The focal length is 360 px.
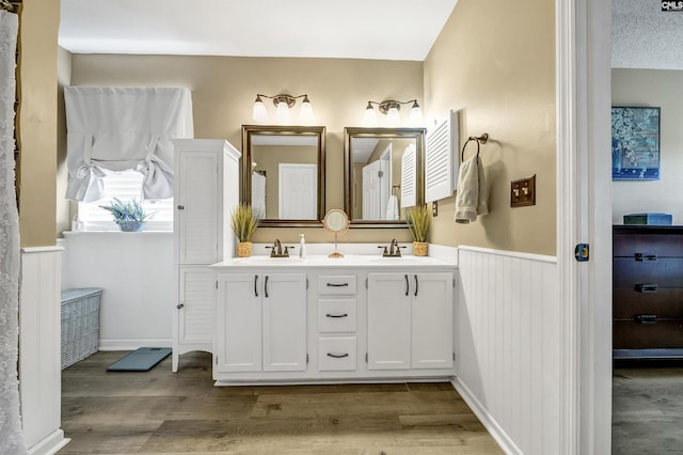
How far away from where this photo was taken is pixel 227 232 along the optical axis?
277 centimetres

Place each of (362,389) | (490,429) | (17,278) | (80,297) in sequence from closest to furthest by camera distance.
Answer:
(17,278), (490,429), (362,389), (80,297)

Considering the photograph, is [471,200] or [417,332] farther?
[417,332]

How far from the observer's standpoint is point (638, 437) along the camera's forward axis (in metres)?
1.79

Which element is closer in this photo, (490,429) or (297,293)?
(490,429)

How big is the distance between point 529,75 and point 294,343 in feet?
6.57

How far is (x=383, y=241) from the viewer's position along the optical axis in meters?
3.16

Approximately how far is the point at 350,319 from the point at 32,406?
5.46 ft

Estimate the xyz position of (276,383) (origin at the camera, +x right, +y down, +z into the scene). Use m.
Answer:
(-0.44, 1.06, 2.42)

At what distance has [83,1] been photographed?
2.45m

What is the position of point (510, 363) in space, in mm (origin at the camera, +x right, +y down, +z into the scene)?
(801, 644, 1686)

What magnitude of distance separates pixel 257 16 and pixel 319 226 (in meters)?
1.66

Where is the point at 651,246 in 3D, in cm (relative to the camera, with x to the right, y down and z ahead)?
(225, 14, 258)

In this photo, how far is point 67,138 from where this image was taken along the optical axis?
3045mm

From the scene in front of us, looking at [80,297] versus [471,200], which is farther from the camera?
[80,297]

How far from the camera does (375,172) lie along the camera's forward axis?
3137mm

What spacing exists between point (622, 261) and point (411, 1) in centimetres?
238

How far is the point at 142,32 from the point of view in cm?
279

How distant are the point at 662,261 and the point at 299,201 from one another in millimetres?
2788

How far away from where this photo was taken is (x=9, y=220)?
1.40 m

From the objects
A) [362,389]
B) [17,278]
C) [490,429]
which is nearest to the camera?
[17,278]

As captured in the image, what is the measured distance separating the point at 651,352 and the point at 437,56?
2.82 m

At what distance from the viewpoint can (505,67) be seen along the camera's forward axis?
5.80ft
